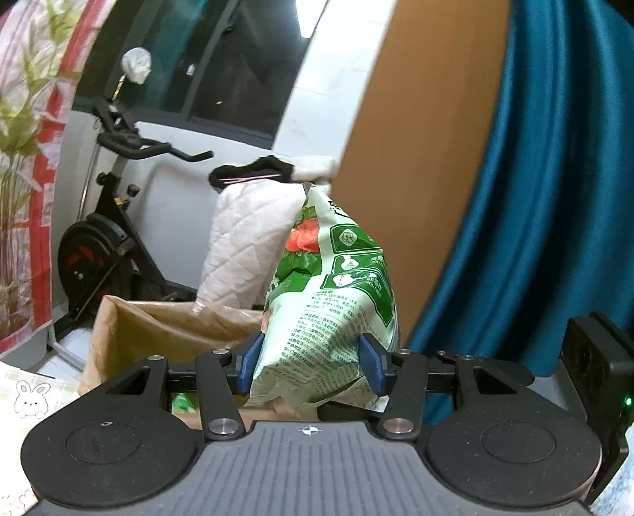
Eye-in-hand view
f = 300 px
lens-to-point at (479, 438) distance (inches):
2
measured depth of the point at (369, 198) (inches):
24
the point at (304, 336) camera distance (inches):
5
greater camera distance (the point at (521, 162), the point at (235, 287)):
point at (235, 287)
